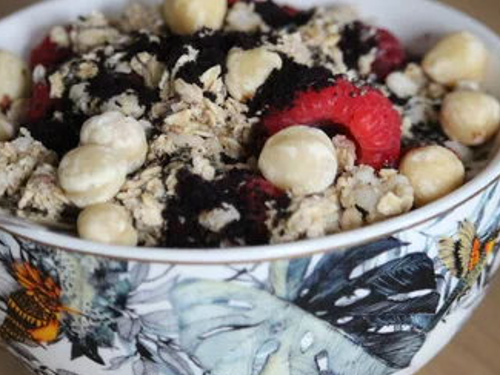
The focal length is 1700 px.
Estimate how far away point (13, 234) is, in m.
0.302
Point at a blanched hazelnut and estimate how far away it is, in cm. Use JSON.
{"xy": [299, 160], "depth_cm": 30.7}
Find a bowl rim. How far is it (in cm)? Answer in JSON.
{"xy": [300, 245], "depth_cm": 29.3}
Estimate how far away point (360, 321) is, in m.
0.306
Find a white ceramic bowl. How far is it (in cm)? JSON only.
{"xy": [236, 309], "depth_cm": 29.8}
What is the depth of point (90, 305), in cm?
30.2
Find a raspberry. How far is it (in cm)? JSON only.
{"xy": [346, 116], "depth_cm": 32.5}
